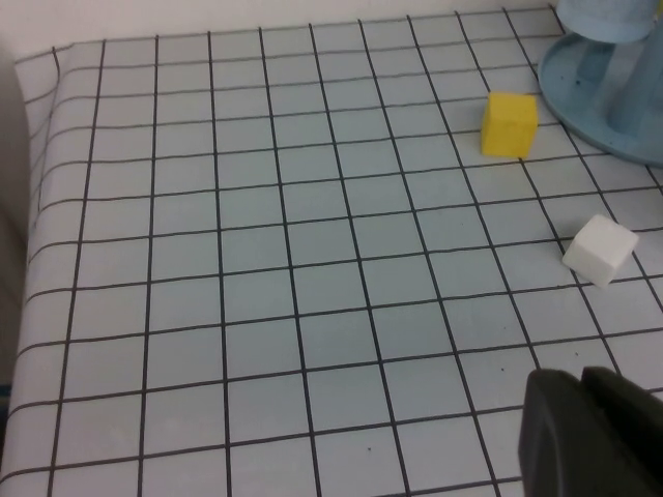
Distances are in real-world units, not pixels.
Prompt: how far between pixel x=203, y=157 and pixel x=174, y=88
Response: 10.7 cm

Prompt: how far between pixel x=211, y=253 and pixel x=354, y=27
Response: 34.8 cm

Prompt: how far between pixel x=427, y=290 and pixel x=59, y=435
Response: 26.9 cm

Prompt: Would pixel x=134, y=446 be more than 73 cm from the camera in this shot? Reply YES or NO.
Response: NO

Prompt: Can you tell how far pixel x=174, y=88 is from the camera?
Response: 62.5 cm

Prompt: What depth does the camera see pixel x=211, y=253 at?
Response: 49.4 cm

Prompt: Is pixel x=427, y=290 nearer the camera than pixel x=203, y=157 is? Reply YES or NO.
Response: YES

